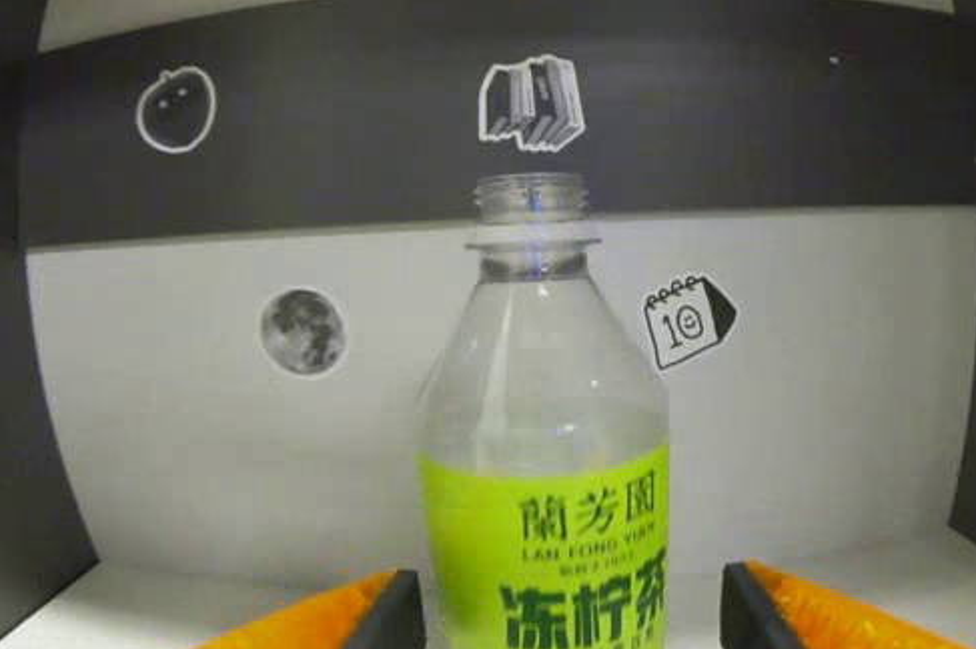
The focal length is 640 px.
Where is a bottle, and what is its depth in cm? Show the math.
Position in the image: (542, 395)
Edge pixels: (421, 477), (668, 477)
Apparent size = 668 − 421 = 247 px
Physical size ≈ 5.6 cm
Depth = focal length × physical size / apparent size = 640 × 5.6 / 247 = 14.5 cm
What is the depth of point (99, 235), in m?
0.251
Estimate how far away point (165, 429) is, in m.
0.265
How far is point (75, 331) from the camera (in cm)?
25.5
